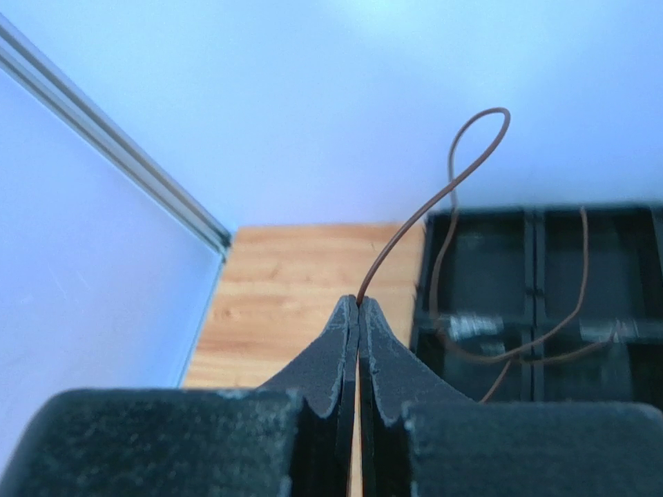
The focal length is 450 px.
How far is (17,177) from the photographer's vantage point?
508 millimetres

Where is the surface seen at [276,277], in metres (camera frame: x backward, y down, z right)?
(-0.672, 0.043, -0.080)

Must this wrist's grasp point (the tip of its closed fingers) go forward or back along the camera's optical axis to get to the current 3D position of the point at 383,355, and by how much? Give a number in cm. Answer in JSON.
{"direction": "back", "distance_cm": 5.6}

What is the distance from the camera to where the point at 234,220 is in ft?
2.446

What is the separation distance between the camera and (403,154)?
514mm

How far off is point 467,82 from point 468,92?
0.012 metres

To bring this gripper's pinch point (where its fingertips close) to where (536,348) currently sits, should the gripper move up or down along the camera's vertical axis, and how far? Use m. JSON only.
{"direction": "down", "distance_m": 0.074}

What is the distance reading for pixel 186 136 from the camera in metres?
0.576

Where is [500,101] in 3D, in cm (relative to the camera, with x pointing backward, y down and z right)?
(-41.5, -14.0, 16.0)

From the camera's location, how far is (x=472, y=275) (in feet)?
1.813

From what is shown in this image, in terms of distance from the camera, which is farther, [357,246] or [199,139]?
[357,246]

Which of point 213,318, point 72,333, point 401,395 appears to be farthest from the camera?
point 213,318

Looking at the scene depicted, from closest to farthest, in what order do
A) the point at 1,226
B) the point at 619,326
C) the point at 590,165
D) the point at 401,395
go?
1. the point at 401,395
2. the point at 619,326
3. the point at 590,165
4. the point at 1,226

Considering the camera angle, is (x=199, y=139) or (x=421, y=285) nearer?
(x=421, y=285)

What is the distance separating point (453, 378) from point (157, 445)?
507 millimetres

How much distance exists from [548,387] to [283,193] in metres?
0.415

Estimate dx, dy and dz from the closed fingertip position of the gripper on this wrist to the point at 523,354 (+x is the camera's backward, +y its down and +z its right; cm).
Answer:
(-26.2, 8.0, 17.3)

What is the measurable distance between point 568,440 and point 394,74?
1.411 feet

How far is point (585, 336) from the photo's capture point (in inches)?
15.51

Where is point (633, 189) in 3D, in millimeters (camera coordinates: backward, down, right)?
(-473, -66, 336)

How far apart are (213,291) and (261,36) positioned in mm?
436

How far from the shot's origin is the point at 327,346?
98mm

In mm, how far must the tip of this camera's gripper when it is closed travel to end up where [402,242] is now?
480

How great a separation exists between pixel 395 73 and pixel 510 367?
1.081 ft

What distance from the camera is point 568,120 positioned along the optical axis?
41.5 cm

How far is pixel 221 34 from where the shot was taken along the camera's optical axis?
42.8 cm
